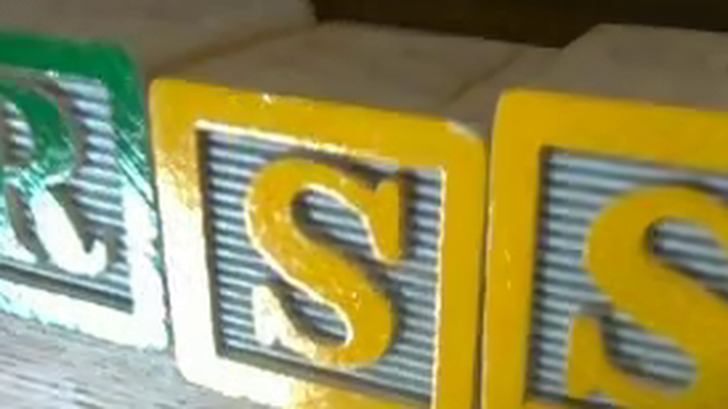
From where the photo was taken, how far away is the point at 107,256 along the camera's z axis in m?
0.085

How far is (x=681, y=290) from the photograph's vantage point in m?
0.060

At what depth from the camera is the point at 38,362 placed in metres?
0.146

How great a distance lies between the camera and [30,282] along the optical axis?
9.2 centimetres

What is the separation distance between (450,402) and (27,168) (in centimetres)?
4.5

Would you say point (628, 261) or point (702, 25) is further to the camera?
point (702, 25)

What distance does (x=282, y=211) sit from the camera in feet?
0.242

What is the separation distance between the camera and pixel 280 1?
0.098m

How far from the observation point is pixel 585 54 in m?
0.072

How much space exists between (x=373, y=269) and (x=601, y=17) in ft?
0.119

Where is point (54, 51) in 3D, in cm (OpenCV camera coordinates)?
(-2.6, -1.3, 8.0)

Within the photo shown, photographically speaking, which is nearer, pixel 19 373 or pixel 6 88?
pixel 6 88

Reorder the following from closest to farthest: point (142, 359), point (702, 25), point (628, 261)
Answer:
point (628, 261)
point (702, 25)
point (142, 359)

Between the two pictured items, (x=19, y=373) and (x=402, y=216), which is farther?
(x=19, y=373)

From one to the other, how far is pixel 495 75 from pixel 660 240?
24 mm

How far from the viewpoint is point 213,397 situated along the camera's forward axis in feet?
0.429

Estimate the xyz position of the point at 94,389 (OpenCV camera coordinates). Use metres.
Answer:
(-0.042, 0.030, 0.142)

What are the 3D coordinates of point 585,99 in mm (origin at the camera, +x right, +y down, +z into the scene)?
(16, -7, 59)

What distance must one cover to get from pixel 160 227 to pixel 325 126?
21 millimetres

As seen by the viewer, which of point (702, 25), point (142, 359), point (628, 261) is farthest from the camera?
point (142, 359)

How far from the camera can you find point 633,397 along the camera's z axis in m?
0.065
